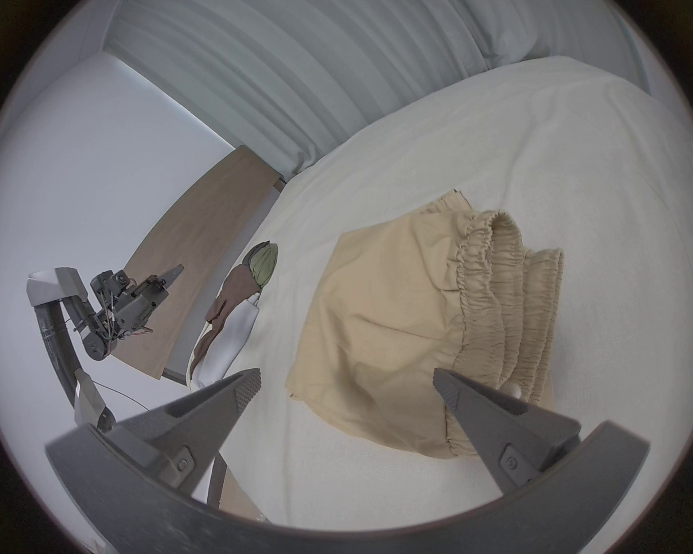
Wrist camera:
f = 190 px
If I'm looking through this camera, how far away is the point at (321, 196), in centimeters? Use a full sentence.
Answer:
In this image, the depth of the point at (321, 196) is roughly 60 centimeters.
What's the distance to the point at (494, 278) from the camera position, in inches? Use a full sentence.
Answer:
The point at (494, 278) appears at a camera distance of 4 inches.
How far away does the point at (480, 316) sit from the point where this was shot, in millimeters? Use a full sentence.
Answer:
Relative to the camera, the point at (480, 316) sits at a depth of 117 millimeters.
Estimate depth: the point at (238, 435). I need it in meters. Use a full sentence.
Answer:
The distance between the lens and the point at (238, 435) is 0.25 meters.
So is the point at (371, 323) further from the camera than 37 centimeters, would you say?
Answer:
no
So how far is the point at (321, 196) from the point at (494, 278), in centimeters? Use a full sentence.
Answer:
The point at (321, 196) and the point at (494, 278) are 59 centimeters apart.
